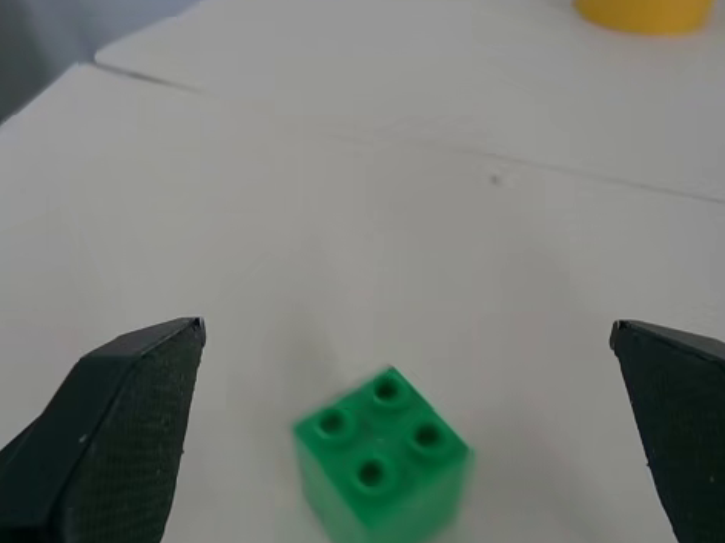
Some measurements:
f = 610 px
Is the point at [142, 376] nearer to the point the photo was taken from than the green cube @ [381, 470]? yes
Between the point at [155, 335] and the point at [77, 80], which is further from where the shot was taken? the point at [77, 80]
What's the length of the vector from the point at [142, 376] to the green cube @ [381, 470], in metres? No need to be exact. about 0.07 m
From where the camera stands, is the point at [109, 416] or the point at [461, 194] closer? the point at [109, 416]
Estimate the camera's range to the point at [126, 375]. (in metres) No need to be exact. about 0.07 m
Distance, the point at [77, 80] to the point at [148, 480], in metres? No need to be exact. about 0.33 m
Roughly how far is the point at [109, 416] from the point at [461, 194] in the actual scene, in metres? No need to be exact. about 0.20 m
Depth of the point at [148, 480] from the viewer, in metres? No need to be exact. about 0.08 m
